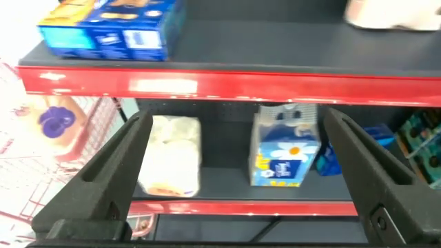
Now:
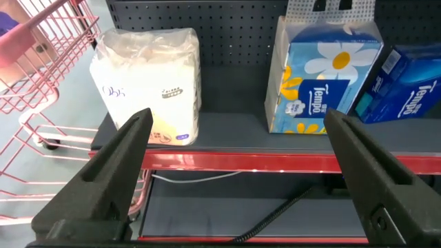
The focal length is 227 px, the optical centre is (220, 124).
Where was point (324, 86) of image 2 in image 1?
[285, 162]
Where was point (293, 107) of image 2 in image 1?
[266, 173]
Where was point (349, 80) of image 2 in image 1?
[301, 160]
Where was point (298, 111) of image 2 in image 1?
[269, 175]
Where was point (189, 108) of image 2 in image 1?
[194, 173]
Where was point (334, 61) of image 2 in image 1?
[290, 151]
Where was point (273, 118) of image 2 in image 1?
[253, 178]
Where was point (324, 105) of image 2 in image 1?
[288, 172]
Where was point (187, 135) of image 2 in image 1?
[192, 191]
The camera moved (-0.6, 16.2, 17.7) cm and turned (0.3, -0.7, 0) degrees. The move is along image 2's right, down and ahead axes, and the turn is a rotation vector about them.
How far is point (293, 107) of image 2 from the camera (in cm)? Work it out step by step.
Match in image 1: (266, 173)
Lens distortion: small
Corrected for the turn = (266, 173) rotated by (-0.3, 0.7, 0) degrees = (269, 174)
Shift in y = 174 - 107 = 67 px
Pixels from centre = 174 - 124 = 50 px
Depth = (focal length × move down - pixels from centre × move ahead) / shift = (227 × 16.2 - 50 × 17.7) / 67 = (3677.4 - 885) / 67 = 2792.4 / 67 = 41.7 cm
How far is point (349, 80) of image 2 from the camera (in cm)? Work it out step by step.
Match in image 1: (301, 160)
Lens distortion: small
Corrected for the turn = (301, 160) rotated by (-0.3, 0.7, 0) degrees = (304, 161)
Shift in y = 161 - 80 = 81 px
Pixels from centre = 161 - 124 = 37 px
Depth = (focal length × move down - pixels from centre × move ahead) / shift = (227 × 16.2 - 37 × 17.7) / 81 = (3677.4 - 654.9) / 81 = 3022.5 / 81 = 37.3 cm
